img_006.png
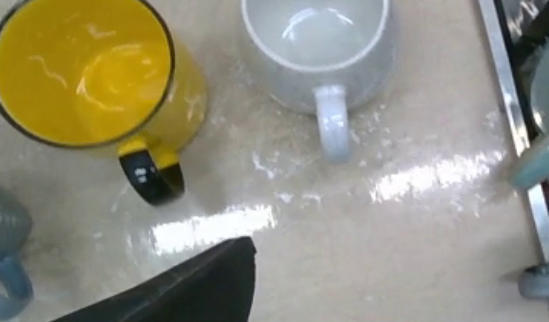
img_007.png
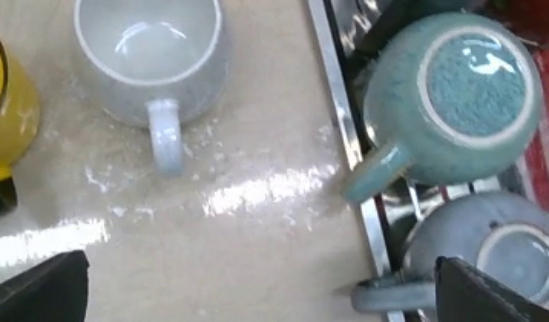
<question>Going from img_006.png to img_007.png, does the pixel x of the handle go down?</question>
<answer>yes</answer>
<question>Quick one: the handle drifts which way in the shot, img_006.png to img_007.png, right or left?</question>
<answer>left</answer>
